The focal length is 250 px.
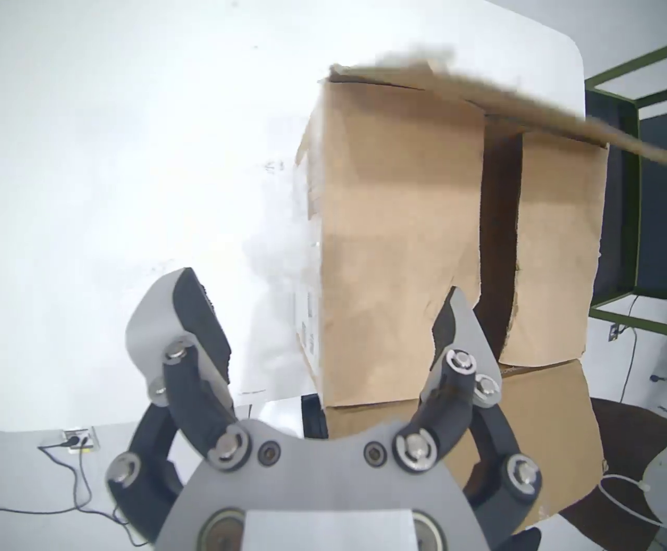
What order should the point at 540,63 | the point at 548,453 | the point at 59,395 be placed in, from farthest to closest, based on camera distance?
the point at 540,63 → the point at 59,395 → the point at 548,453

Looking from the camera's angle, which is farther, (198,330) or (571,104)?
(571,104)

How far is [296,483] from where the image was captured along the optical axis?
51mm

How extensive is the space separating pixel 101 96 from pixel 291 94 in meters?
0.21

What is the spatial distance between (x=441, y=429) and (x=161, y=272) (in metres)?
0.32

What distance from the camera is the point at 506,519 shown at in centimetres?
5.2

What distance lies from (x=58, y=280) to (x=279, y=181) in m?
0.28

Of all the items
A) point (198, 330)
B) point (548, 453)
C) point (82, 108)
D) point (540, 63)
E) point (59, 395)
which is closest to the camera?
point (198, 330)

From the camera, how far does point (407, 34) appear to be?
0.32 metres

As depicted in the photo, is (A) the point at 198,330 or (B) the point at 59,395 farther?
(B) the point at 59,395

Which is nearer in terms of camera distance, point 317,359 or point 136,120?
point 317,359

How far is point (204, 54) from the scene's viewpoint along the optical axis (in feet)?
0.88

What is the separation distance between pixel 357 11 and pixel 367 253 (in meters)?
0.35

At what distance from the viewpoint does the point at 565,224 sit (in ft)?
0.69

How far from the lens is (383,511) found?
0.05 metres

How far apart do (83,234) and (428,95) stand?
1.202ft

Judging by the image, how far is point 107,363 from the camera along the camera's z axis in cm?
29.0

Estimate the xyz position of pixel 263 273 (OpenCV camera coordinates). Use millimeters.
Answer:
(-77, -5, 321)

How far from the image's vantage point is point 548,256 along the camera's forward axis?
21.1 centimetres

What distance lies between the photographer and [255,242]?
31.3 centimetres

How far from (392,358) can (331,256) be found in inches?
3.76

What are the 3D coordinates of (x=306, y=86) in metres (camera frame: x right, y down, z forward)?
(-0.021, -0.236, 0.300)

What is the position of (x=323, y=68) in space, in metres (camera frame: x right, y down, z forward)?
(0.000, -0.262, 0.301)
